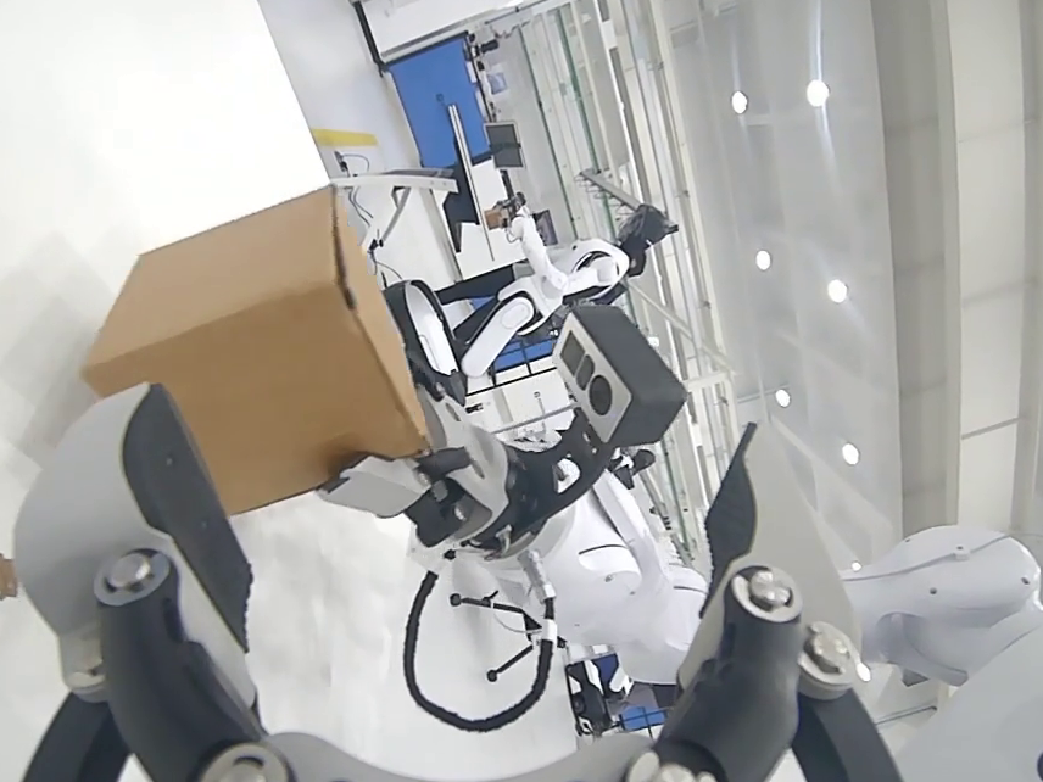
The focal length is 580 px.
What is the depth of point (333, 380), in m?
0.194
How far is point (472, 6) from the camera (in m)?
4.580
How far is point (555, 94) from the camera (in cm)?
580.4
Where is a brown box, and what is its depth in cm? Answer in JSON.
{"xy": [263, 323], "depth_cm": 17.8}
